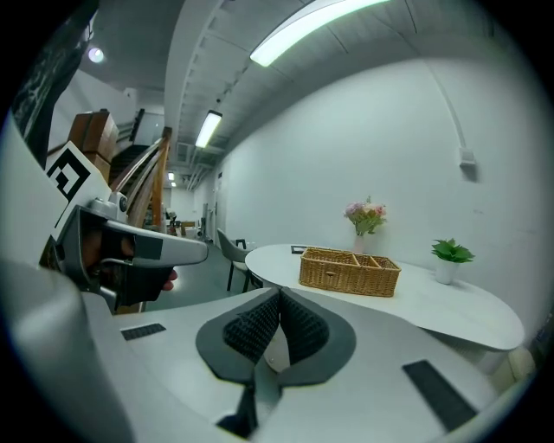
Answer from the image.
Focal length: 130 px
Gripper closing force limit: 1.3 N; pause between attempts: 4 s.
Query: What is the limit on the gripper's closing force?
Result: 1.3 N
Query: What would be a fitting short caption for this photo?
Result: Gripper facing a white table
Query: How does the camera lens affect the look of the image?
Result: It gives a wide fisheye view with curved lines and dark corners.
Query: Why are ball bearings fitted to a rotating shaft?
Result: They reduce friction and support the shaft so that it turns smoothly.
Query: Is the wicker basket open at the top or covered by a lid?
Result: The wicker basket is open at the top.
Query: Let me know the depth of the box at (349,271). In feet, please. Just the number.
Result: 1.1
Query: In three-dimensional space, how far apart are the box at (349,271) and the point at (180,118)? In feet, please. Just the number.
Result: 11.1
